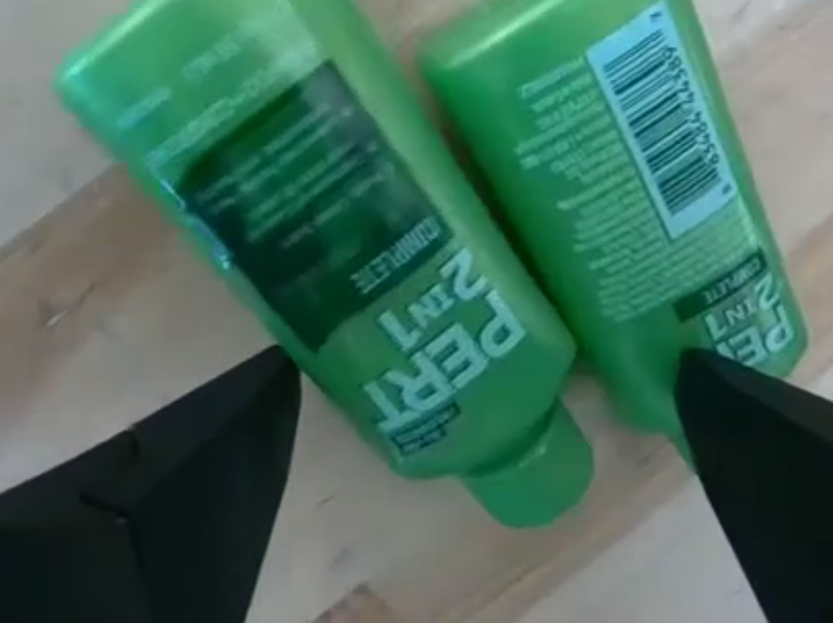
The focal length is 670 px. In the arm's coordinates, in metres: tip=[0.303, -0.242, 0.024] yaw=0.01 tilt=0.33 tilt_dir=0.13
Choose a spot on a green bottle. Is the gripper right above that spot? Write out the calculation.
Green bottle: pixel (239, 89)
Spot straight below the gripper: (490, 375)
Offset right in the picture ≈ -0.038 m
Offset up in the picture ≈ 0.047 m
Picture right, in the arm's axes = (cos(yaw), sin(yaw)) = (cos(0.01), sin(0.01)) = (1.000, 0.010)
Picture up, in the arm's axes = (-sin(yaw), cos(yaw)) = (-0.010, 1.000)
Move = offset right × picture right + offset up × picture up = -0.038 × (1.000, 0.010) + 0.047 × (-0.010, 1.000) = (-0.038, 0.047) m
New position = tip + move = (0.303, -0.242) + (-0.038, 0.047) = (0.265, -0.195) m
Distance to move = √((-0.038)² + 0.047²) = 0.060 m
Lined up (within 0.02 m)? 0.060 ≥ 0.02, so no
